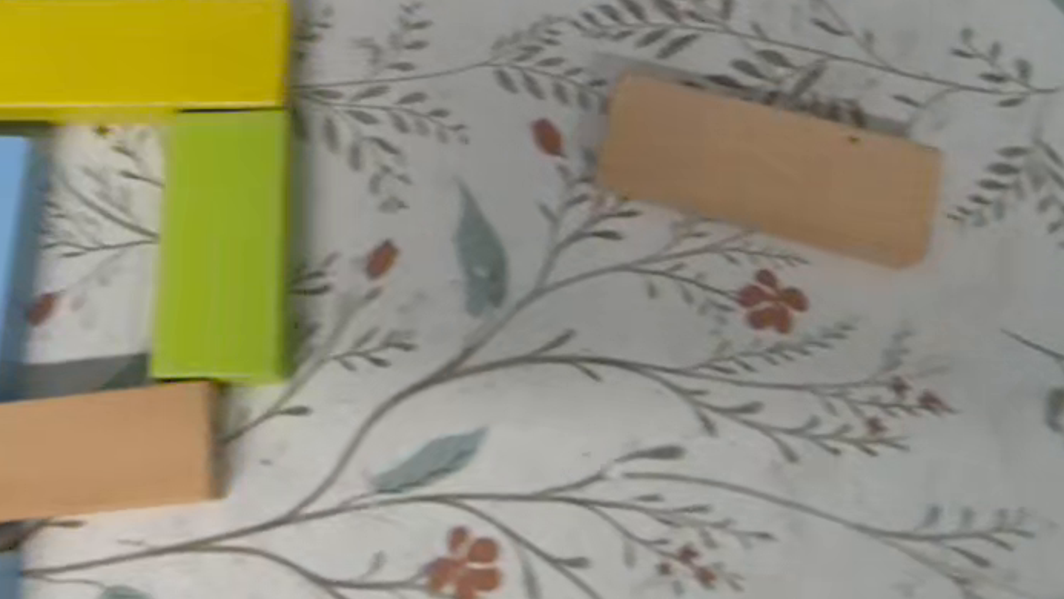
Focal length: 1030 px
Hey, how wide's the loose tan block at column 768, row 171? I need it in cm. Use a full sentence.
A grasp on the loose tan block at column 768, row 171 requires a jaw opening of about 3 cm.

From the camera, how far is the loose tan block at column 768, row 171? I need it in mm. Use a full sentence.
The range from the camera to the loose tan block at column 768, row 171 is 239 mm.

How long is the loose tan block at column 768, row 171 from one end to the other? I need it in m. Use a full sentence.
Measured along its longest side, the loose tan block at column 768, row 171 is about 0.08 m.

